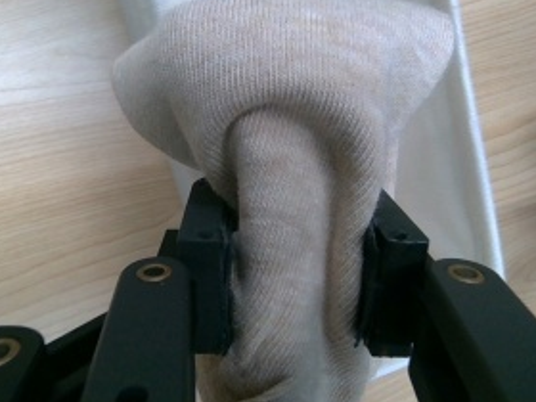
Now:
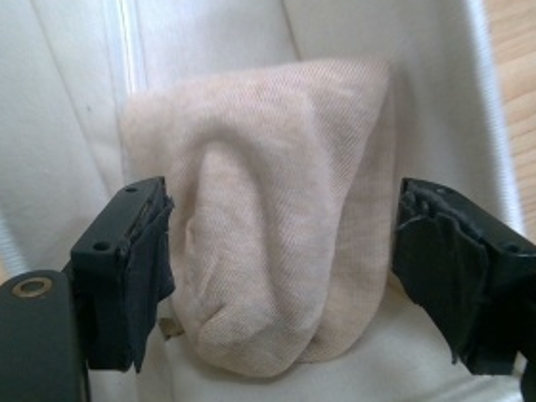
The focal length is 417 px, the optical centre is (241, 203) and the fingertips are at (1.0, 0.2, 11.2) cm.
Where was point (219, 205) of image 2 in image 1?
[280, 215]
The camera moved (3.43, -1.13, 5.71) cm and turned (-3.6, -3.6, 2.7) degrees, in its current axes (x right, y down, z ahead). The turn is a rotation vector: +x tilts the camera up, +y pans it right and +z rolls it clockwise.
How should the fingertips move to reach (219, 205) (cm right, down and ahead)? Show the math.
In image 1: (280, 215)
Lens distortion: small
Corrected for the turn = (280, 215) rotated by (3.6, 3.6, -2.7) degrees = (307, 186)
Shift in x = 307 - 219 = 88 px
Pixels from centre = 307 - 241 = 66 px
Depth = (focal length * move right - pixels from centre * move ahead) / shift = (417 * 3.43 - 66 * 5.71) / 88 = (1430.31 - 376.86) / 88 = 1053.45 / 88 = 12.0 cm
Right of the camera = (x - centre x) * depth / focal length = (219 - 241) * 12.0 / 417 = -0.6 cm
Down from the camera = (y - centre y) * depth / focal length = (205 - 203) * 12.0 / 417 = 0.1 cm
Offset = (right, down, depth) - fingertips = (-0.6, 0.1, 12.0) - (1.0, 0.2, 11.2) = (-1.6, -0.1, 0.8) cm
Between the fingers? maybe
